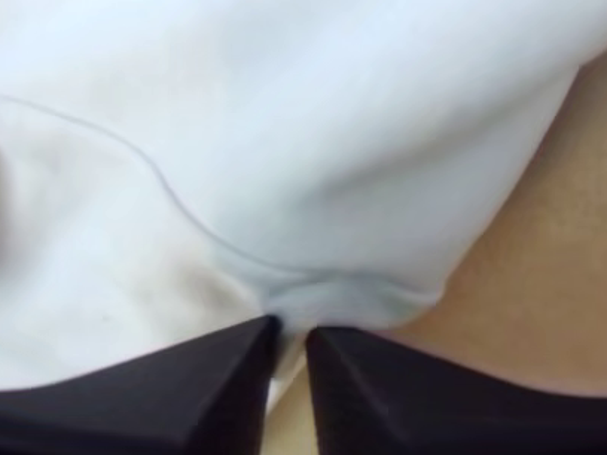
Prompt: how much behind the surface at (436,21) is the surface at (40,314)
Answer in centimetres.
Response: 7.6

